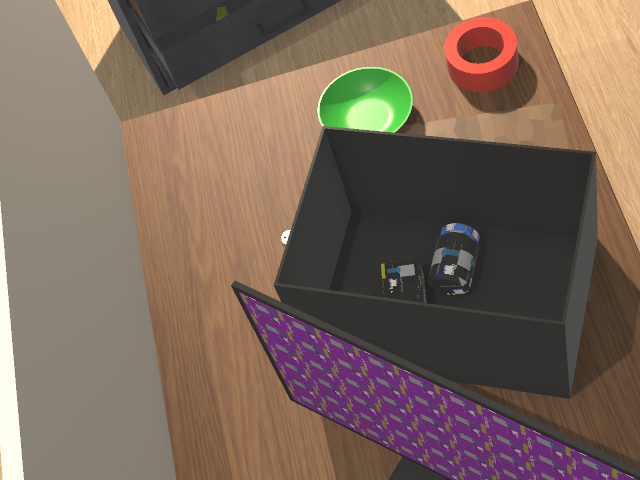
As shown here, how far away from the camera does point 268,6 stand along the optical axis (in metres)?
2.718

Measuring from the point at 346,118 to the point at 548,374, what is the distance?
23.22 inches

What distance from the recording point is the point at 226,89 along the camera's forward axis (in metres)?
2.953

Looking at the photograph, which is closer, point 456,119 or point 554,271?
point 554,271

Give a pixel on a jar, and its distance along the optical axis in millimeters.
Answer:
[454,260], 1799 millimeters

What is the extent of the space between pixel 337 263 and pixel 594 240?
38.3cm

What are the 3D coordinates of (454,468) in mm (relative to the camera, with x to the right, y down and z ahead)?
(164, 279, 1538)

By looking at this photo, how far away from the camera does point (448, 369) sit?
174.2 cm

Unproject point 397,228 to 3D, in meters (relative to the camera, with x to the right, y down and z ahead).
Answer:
(0.118, -0.018, 1.918)

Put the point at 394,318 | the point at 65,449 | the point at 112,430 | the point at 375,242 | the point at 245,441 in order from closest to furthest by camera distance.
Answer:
1. the point at 65,449
2. the point at 112,430
3. the point at 394,318
4. the point at 245,441
5. the point at 375,242

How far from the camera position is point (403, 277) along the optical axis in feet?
5.946

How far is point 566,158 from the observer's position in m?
1.685

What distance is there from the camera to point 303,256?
1.746 m

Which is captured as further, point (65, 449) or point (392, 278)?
point (392, 278)

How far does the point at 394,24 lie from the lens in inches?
116.37

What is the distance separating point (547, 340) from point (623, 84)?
4.250ft

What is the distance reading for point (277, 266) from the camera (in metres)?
1.929

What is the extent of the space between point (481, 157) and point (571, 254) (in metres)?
0.222
